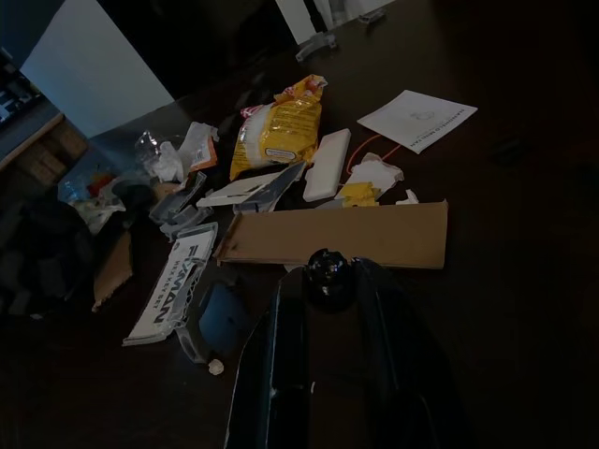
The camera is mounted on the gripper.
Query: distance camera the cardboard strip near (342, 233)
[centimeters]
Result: 24.0 cm
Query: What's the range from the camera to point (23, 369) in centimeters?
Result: 33.8 cm
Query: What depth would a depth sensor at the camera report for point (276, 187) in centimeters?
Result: 32.2 cm
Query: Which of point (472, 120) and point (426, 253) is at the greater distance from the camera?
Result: Point (472, 120)
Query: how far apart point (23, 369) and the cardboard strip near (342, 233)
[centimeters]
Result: 31.6 cm
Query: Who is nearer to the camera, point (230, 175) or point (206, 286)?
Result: Point (206, 286)
